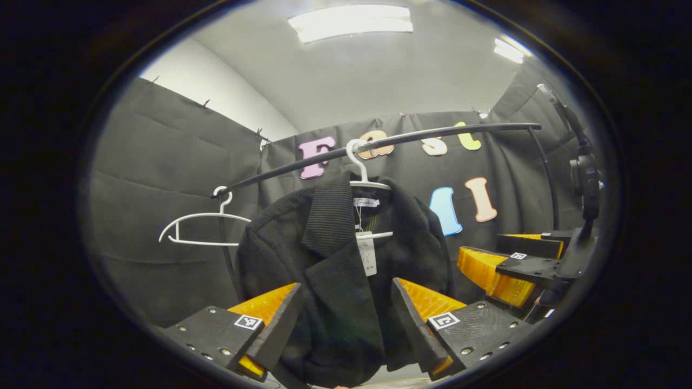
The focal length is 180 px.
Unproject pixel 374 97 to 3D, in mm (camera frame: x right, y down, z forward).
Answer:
(396, -1523, 1963)

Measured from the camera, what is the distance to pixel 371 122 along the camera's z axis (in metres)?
1.18

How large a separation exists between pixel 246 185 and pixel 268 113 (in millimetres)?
2030

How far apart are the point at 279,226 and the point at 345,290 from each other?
12.7cm

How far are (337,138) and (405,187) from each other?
2.169 ft

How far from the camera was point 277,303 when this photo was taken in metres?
0.10

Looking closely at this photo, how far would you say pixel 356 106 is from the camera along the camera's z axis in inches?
84.65

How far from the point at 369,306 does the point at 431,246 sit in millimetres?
156

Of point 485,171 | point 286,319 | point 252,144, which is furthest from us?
point 252,144

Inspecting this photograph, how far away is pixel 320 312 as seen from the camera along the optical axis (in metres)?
0.18

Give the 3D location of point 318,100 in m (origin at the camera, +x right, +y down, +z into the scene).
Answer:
(-0.375, -1.513, 2.045)

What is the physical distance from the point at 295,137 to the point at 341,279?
1428mm

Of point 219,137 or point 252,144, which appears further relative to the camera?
point 252,144

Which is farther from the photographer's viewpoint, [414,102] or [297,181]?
[414,102]

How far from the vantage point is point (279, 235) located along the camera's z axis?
201 mm

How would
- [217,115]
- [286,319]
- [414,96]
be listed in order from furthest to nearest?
[414,96]
[217,115]
[286,319]

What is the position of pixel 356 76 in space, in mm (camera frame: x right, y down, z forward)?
(127, -1670, 1643)

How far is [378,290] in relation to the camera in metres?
0.28

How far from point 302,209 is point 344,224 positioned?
0.07 meters

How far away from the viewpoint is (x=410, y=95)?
1.84 metres

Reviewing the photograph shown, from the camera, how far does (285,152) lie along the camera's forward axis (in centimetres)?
133.1

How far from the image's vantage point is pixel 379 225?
320 mm

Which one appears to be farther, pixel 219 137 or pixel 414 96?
pixel 414 96
